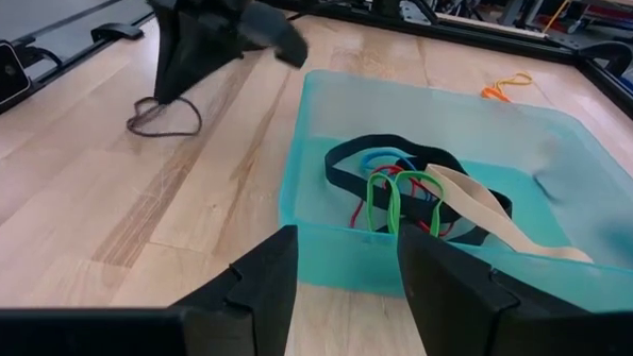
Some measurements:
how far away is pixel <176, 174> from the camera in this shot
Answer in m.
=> That's 0.283m.
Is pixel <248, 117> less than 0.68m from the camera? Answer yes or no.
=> yes
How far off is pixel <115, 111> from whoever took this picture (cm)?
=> Somewhere near 33.6cm.
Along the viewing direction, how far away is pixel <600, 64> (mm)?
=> I'd estimate 606mm.
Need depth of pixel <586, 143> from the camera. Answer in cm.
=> It's roughly 29.4cm from the lens.
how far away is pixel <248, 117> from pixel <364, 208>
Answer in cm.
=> ~16.1cm
